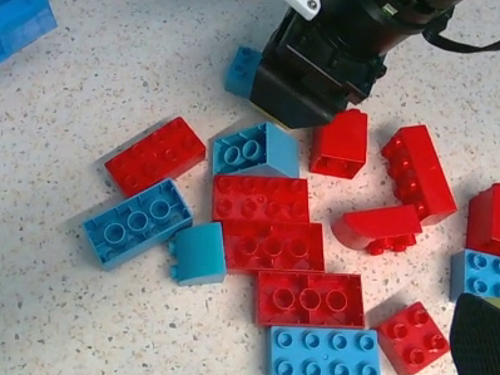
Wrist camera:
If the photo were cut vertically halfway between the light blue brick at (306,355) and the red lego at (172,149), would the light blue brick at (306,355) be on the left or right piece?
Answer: right
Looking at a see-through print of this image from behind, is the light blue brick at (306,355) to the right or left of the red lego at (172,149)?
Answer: left
